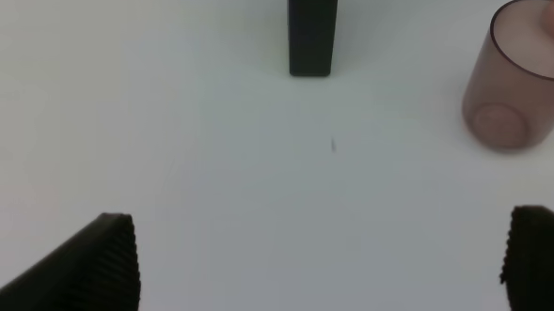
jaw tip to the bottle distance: 11 in
